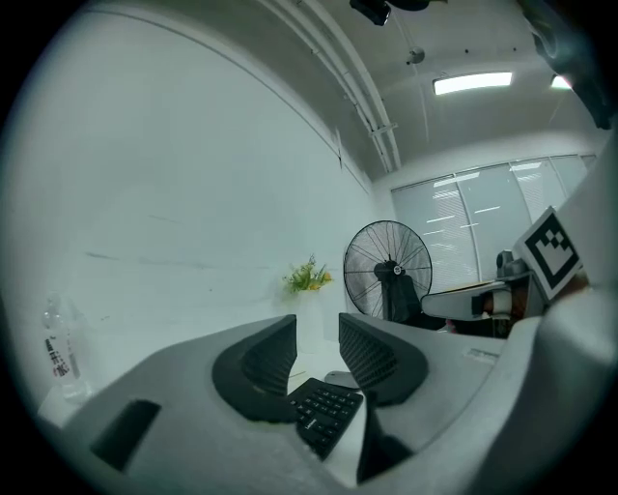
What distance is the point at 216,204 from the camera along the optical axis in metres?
0.387

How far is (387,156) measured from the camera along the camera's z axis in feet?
6.031

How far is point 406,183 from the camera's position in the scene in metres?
2.011

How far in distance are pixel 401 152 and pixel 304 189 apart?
250.0 cm

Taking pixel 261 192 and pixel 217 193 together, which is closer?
pixel 217 193

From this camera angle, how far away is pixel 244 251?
0.443 meters

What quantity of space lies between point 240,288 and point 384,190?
8.265ft

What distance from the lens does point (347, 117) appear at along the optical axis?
1.787 m

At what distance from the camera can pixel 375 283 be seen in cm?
108.7

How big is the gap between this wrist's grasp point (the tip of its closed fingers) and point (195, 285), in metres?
0.370

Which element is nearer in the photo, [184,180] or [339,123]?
[184,180]

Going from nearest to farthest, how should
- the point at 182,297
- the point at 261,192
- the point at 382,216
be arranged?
the point at 182,297 < the point at 261,192 < the point at 382,216

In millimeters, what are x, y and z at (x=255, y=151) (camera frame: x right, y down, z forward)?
(-235, -396, 525)

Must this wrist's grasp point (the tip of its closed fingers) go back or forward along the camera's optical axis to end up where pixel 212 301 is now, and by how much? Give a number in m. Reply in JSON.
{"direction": "forward", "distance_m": 0.228}

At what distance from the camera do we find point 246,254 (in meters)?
0.446

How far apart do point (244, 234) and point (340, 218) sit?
2.453 feet

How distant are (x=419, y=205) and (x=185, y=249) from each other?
261.6cm

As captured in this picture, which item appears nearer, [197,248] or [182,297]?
[182,297]

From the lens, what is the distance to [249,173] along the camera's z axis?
1.621ft

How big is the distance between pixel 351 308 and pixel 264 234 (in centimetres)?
79.4

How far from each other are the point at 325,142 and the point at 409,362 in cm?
143.2

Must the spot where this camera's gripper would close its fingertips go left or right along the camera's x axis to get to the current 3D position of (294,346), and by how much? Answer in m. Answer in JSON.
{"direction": "left", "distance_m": 0.022}

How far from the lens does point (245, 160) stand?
1.592 feet

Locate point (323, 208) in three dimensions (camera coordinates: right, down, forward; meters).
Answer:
(0.069, -0.231, 0.872)

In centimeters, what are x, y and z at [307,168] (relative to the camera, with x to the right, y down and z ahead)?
(-2.5, -46.3, 81.1)

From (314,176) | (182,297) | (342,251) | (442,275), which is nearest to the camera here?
(182,297)

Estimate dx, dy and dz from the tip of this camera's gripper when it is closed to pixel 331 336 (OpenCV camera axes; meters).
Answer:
(0.103, 0.452, 0.621)
